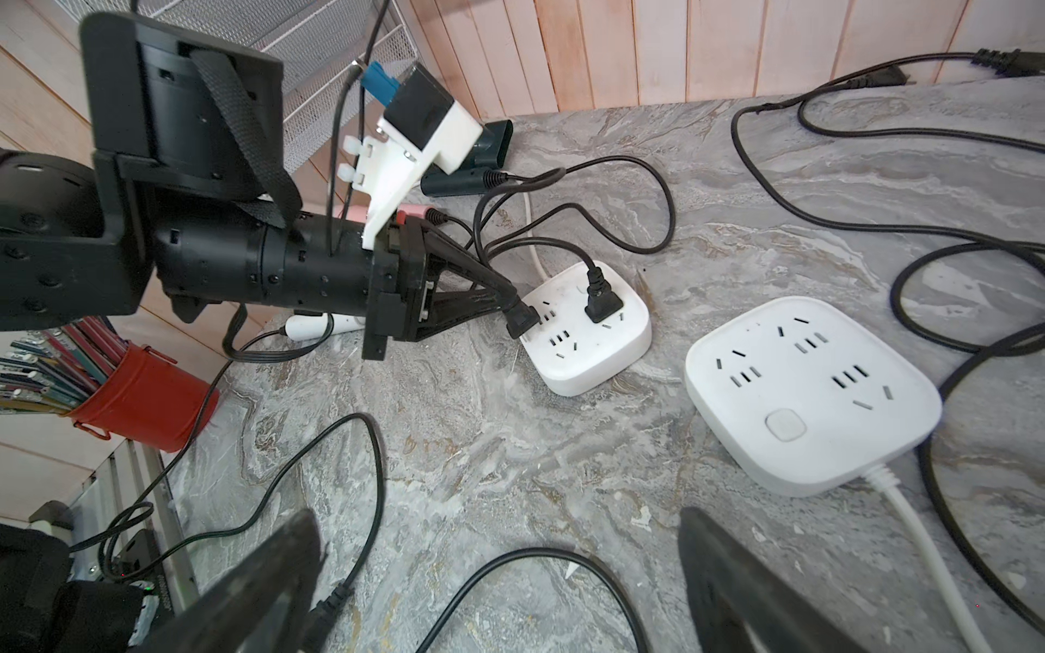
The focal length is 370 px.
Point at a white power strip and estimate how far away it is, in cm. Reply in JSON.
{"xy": [578, 352], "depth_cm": 28.4}
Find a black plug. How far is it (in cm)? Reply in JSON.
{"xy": [604, 302], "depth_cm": 28.2}
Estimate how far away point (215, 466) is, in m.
0.428
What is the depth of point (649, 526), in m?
0.228
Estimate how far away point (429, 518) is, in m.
0.289
